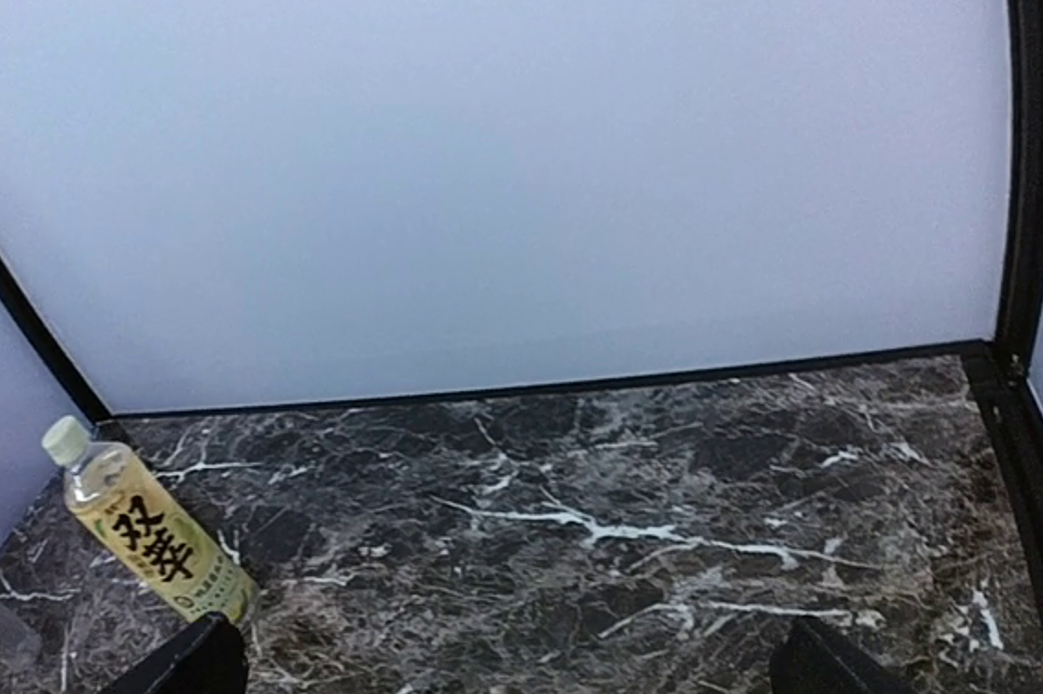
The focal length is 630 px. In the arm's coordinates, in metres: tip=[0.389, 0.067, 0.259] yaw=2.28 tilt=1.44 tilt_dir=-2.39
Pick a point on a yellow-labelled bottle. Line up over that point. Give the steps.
Yellow-labelled bottle: at (144, 535)
Going straight down, the gripper lands: below the picture
Error right in the picture ≈ -0.302 m
Error up in the picture ≈ 0.179 m
Picture right, in the arm's axes = (cos(yaw), sin(yaw)) = (cos(2.28), sin(2.28)) = (-0.651, 0.759)
Picture up, in the arm's axes = (-sin(yaw), cos(yaw)) = (-0.759, -0.651)
Move = error right × picture right + error up × picture up = -0.302 × (-0.651, 0.759) + 0.179 × (-0.759, -0.651) = (0.061, -0.346) m
Target = tip + move = (0.389, 0.067) + (0.061, -0.346) = (0.450, -0.279) m
Length of the move = √(0.061² + (-0.346)²) = 0.351 m
Lined up already (within 0.02 m)? 0.351 ≥ 0.02, so no
